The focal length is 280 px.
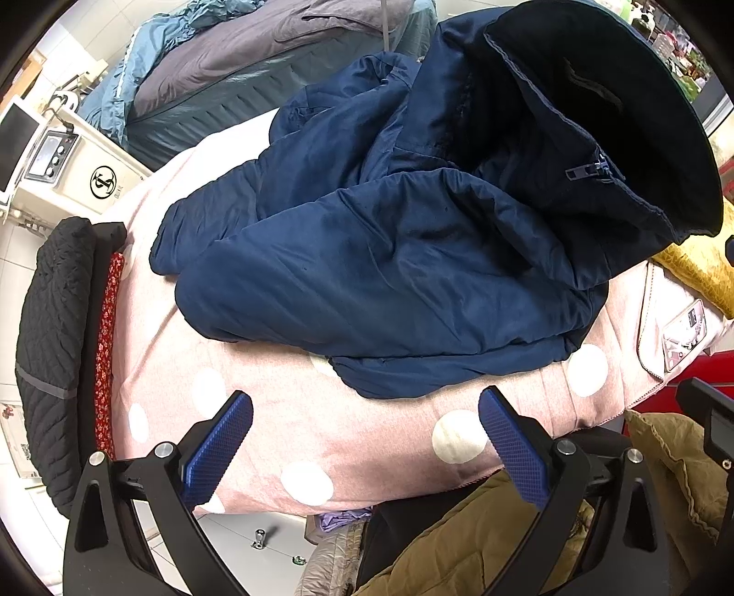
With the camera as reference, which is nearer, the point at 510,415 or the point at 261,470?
the point at 510,415

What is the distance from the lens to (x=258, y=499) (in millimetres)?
302

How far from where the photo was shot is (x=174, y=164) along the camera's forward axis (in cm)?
44.0

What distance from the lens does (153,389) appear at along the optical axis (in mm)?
342

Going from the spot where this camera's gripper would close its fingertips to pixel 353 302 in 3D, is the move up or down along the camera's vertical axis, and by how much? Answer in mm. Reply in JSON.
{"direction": "up", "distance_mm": 38}

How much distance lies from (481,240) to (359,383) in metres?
0.197

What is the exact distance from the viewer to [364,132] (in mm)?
292

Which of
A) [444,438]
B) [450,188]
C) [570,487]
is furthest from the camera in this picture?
[444,438]

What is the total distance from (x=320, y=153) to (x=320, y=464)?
1.252 feet

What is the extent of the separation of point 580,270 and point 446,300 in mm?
130

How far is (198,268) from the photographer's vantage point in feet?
0.862

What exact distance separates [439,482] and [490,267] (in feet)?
0.861

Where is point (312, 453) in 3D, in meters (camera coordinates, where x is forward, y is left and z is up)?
(0.303, 0.065, -0.181)

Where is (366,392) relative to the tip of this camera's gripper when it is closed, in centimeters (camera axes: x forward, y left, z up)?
(16.9, -0.1, -6.2)

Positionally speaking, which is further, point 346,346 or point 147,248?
point 147,248

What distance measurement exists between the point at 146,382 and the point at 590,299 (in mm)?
634

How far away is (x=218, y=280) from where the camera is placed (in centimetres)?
25.6

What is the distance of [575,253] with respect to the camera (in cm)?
17.3

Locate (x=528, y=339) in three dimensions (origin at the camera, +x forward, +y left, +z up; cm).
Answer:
(25.6, -17.0, -3.5)

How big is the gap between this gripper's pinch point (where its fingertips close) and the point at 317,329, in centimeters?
13.9

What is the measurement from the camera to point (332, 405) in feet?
1.024

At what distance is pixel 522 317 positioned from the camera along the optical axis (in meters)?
0.250

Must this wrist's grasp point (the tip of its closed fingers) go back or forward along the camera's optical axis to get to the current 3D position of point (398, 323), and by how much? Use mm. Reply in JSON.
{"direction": "forward", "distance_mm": 129}

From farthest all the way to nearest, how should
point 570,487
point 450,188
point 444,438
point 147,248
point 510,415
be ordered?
point 147,248 → point 444,438 → point 450,188 → point 510,415 → point 570,487

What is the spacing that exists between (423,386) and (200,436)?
0.240 m

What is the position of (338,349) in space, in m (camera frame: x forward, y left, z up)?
(0.282, 0.028, -0.044)
